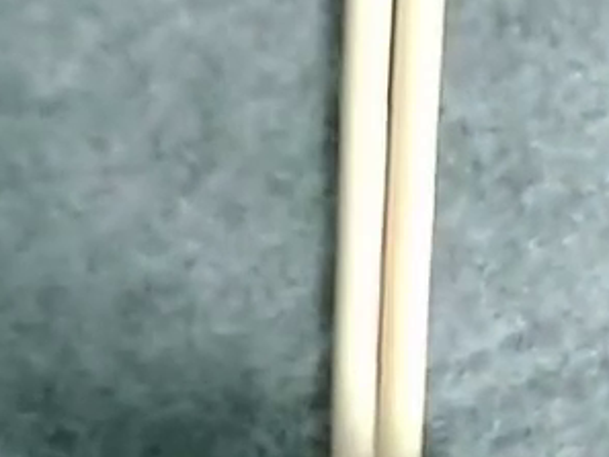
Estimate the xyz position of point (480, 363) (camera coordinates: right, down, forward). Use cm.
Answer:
(2.2, 1.7, 11.4)

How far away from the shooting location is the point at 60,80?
11.6cm

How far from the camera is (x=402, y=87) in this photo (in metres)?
0.11

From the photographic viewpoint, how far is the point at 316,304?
0.12 meters

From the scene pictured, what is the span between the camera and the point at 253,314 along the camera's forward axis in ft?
0.38

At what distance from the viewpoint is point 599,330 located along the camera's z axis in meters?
0.11

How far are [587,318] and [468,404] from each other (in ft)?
0.06

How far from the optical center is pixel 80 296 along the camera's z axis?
11.6cm

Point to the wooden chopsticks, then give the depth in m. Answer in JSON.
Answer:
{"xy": [417, 132], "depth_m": 0.113}

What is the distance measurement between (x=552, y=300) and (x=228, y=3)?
53 mm

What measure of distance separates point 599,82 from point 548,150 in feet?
0.03

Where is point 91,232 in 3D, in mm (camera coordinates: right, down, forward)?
(-25, 1, 116)

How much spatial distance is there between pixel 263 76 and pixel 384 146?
0.02 metres

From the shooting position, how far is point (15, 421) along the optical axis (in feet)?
0.38

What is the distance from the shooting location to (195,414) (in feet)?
0.38
